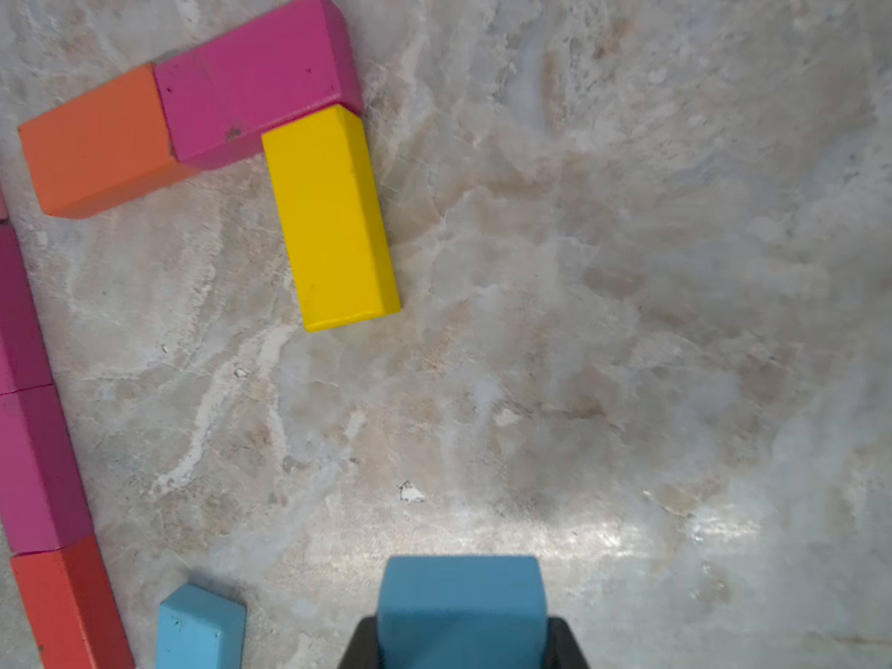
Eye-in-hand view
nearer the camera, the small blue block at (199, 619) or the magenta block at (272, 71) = The magenta block
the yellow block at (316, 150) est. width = 3.1 centimetres
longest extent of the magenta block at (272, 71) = 6.4 centimetres
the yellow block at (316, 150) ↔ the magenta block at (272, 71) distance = 2.6 centimetres
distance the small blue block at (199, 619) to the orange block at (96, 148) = 16.1 centimetres
